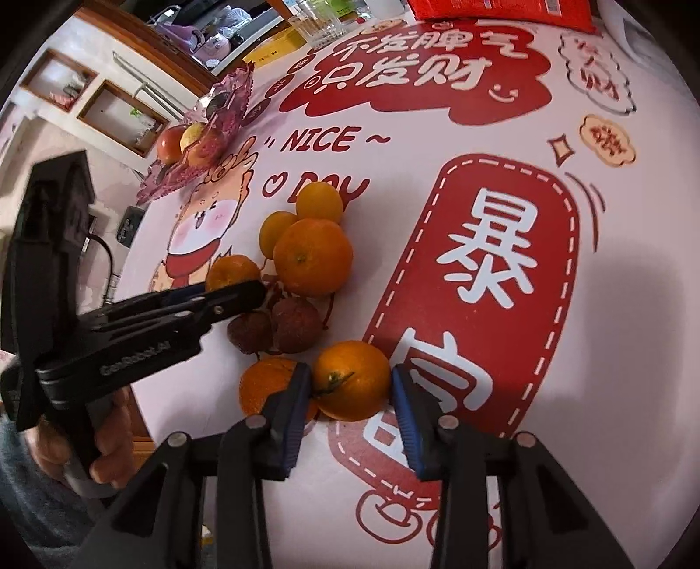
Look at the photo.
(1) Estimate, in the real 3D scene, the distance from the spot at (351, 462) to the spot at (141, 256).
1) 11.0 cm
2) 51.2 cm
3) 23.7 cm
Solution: 2
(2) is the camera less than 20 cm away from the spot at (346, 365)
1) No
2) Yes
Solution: 2
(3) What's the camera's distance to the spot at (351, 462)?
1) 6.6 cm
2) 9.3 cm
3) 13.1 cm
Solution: 3
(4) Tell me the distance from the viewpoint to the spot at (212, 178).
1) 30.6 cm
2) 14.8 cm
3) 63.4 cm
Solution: 1
